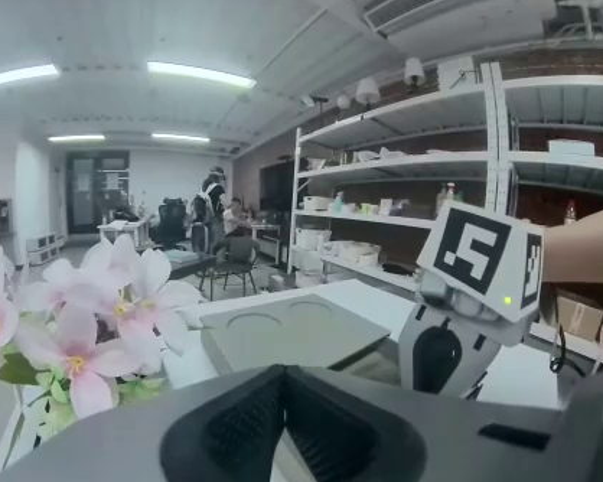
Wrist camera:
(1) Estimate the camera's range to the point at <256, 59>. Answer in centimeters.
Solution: 229.7 centimeters
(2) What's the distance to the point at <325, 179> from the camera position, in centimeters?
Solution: 259.3 centimeters
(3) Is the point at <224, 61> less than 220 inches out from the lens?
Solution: yep
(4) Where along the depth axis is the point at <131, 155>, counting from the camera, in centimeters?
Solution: 456.3 centimeters
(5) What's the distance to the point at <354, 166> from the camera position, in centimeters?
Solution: 182.7 centimeters
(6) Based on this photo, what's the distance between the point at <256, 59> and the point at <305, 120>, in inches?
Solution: 52.7 inches
